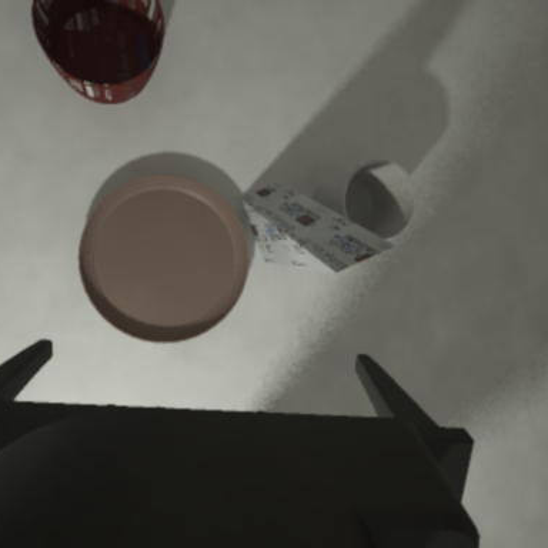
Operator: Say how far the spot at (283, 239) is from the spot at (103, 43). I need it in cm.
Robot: 25.4cm.
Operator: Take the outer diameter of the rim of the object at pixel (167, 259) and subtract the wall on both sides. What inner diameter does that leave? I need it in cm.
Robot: 16.1cm.
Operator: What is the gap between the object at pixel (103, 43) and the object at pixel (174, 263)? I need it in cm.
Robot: 7.2cm.
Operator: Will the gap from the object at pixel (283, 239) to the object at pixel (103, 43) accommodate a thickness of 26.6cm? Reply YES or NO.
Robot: NO.
